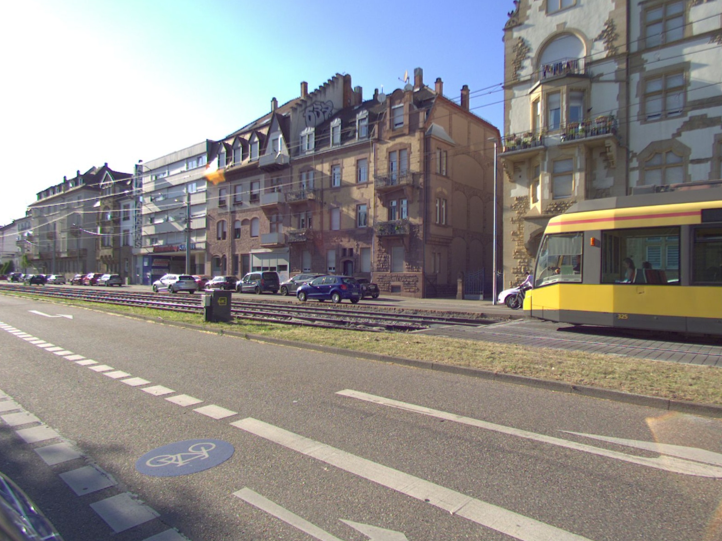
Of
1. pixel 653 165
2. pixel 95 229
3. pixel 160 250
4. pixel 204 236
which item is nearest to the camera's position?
pixel 653 165

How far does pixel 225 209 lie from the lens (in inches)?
1905

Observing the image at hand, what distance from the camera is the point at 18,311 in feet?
63.3

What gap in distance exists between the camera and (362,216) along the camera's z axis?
37752 millimetres

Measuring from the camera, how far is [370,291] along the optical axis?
2343cm

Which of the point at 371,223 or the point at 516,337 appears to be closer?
the point at 516,337

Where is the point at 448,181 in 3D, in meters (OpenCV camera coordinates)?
(6.42, -6.29, 33.21)

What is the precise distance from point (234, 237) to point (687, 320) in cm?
4340

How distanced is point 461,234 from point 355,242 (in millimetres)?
8262

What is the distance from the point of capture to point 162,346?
30.8 feet

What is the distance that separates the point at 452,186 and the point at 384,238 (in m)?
6.70

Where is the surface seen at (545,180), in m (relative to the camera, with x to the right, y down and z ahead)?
(10.03, -4.78, 24.48)

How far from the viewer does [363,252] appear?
116ft

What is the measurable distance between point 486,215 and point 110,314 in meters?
29.8

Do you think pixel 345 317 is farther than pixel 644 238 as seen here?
Yes

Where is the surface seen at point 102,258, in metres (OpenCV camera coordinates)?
(-38.94, -1.72, 70.14)

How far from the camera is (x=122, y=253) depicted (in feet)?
218

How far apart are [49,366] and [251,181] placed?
130 ft

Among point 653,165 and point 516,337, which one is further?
point 653,165

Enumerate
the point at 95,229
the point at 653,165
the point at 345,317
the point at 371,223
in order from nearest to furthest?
the point at 345,317 → the point at 653,165 → the point at 371,223 → the point at 95,229

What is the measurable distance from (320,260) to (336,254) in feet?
6.32

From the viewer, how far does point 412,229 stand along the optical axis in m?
32.0

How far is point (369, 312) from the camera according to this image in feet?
59.7
